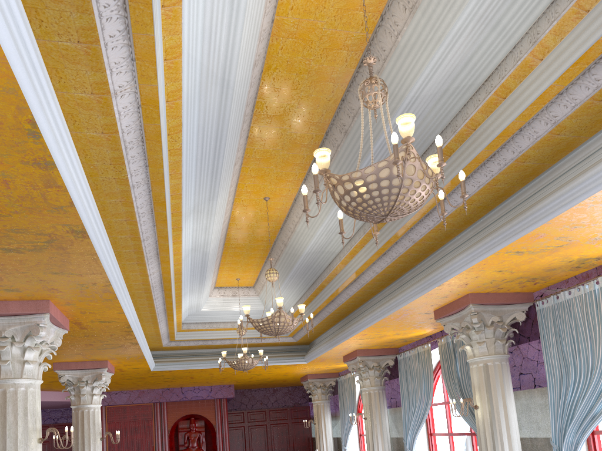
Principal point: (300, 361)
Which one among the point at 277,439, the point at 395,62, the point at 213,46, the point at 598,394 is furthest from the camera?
the point at 277,439

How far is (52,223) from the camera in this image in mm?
3845

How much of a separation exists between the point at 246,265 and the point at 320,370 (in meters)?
5.82

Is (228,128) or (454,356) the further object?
(454,356)

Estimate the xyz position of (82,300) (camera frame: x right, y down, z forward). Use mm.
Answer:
(-2582, -714, 5952)

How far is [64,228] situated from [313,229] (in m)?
4.34

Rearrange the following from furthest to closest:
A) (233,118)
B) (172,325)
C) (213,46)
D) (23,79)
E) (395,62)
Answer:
(172,325), (233,118), (395,62), (213,46), (23,79)

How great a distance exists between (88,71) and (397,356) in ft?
31.1

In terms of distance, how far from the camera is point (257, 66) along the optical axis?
4.56 metres

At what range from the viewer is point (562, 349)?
22.2 ft

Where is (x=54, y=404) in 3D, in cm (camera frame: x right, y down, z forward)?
(-805, 143, 1644)

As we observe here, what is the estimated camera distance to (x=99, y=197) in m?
4.64

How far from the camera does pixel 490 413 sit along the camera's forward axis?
730 centimetres

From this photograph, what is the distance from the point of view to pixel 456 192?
5298mm

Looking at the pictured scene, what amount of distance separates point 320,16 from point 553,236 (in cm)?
300

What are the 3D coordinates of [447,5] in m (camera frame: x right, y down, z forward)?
(1.08, -2.63, 3.73)

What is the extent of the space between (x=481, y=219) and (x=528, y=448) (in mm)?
3752

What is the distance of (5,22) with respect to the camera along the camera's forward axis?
2054 mm

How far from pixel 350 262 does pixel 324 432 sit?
366 inches

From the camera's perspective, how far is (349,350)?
11810 millimetres

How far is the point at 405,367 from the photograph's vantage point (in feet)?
37.5

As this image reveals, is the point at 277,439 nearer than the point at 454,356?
No
